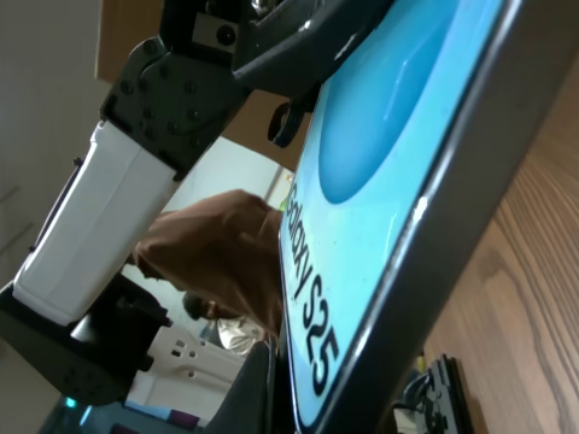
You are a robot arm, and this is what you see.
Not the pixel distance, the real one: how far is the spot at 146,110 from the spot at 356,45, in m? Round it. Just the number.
0.17
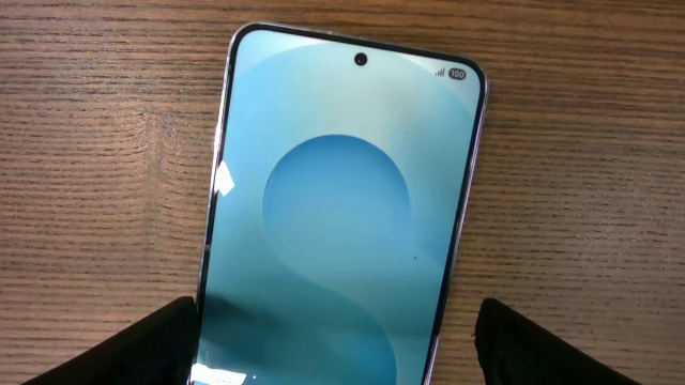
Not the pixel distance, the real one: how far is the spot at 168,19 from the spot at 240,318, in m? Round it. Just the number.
0.09
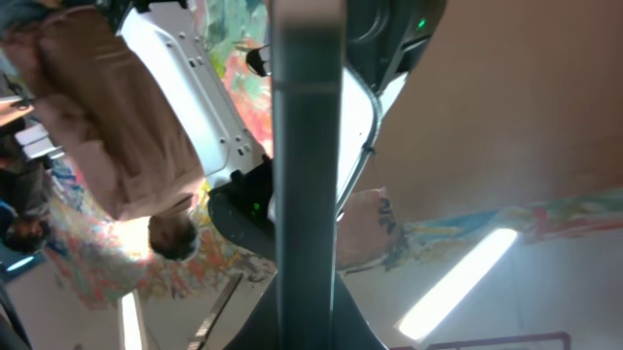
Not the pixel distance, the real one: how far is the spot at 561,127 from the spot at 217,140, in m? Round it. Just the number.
0.82
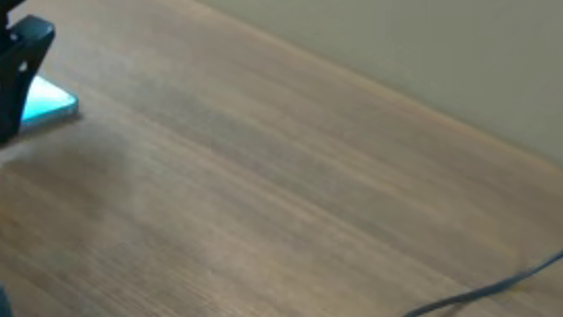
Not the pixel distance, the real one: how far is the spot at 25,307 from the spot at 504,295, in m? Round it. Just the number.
0.27
